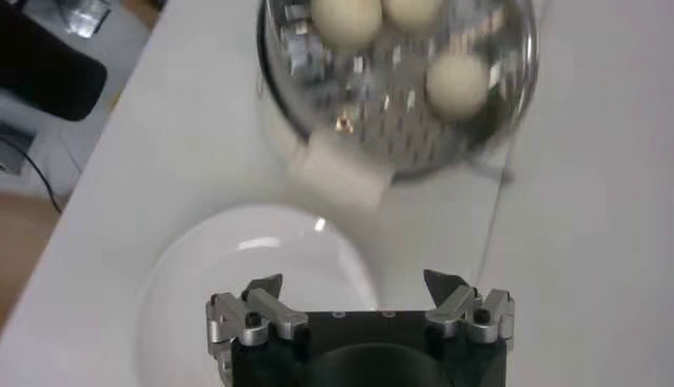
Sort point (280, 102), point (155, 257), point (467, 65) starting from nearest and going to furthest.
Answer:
point (280, 102) → point (467, 65) → point (155, 257)

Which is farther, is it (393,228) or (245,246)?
(393,228)

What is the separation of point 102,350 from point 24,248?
86.8 centimetres

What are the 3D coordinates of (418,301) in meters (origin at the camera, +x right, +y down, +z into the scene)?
(0.122, 0.157, 0.536)

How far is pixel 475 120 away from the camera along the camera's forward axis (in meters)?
0.406

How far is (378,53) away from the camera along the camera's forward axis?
393 millimetres

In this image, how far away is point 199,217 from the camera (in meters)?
0.459

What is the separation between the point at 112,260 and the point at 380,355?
417 millimetres

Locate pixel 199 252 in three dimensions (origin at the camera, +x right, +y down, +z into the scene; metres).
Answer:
(-0.179, 0.068, 0.443)

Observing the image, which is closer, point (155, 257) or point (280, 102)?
point (280, 102)

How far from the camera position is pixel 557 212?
2.038 ft

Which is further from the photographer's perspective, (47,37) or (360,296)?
(47,37)

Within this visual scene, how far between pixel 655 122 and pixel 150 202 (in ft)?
3.167

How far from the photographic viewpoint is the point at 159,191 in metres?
0.448

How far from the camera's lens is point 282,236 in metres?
0.477

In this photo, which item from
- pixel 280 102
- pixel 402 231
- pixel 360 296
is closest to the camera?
pixel 280 102

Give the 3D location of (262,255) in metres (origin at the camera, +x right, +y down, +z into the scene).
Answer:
(-0.105, 0.075, 0.472)

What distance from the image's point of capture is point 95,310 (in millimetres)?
413

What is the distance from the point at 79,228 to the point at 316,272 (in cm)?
30.1

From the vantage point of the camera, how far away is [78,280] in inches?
16.19

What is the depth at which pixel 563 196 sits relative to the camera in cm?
63.1

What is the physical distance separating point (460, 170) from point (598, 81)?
0.380 metres

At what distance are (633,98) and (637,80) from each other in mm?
44
